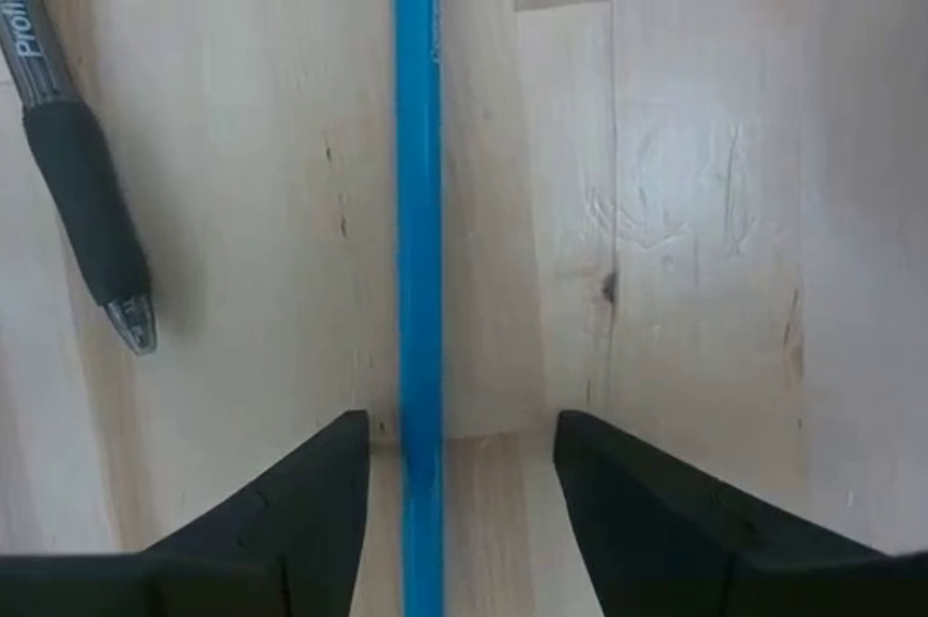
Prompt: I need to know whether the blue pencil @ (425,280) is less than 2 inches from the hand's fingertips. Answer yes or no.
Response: yes

